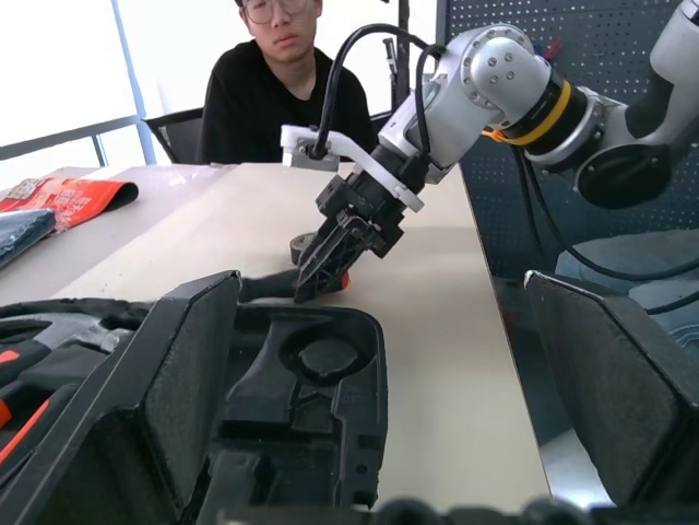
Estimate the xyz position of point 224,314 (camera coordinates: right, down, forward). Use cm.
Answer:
(-2.7, 1.0, 9.4)

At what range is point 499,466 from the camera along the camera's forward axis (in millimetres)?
206

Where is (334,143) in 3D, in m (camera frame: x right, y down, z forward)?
(-0.011, -0.086, 0.304)

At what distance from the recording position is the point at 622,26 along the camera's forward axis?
1.102 m

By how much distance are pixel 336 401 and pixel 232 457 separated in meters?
0.055

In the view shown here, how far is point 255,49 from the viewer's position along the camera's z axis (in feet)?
3.033

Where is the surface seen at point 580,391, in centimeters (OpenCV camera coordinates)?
(4.3, 2.3, 8.1)

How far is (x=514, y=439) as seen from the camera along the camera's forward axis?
0.219m

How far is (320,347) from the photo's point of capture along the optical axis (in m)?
0.267

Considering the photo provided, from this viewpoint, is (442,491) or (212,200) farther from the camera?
(212,200)

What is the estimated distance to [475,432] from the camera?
224 mm

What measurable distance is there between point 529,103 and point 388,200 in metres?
0.123

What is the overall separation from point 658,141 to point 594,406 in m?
0.306

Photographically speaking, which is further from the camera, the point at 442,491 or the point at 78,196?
the point at 78,196

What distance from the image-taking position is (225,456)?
190mm

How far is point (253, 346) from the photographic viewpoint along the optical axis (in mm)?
275

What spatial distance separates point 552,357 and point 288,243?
1.267 feet

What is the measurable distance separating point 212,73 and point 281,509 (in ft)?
3.408

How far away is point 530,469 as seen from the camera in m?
0.203

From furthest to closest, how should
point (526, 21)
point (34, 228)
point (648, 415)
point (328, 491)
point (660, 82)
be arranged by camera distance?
point (526, 21) → point (34, 228) → point (660, 82) → point (328, 491) → point (648, 415)

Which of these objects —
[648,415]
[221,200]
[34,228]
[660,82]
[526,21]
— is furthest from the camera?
[526,21]

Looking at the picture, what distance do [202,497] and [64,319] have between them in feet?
0.626

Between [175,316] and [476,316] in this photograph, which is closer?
[175,316]
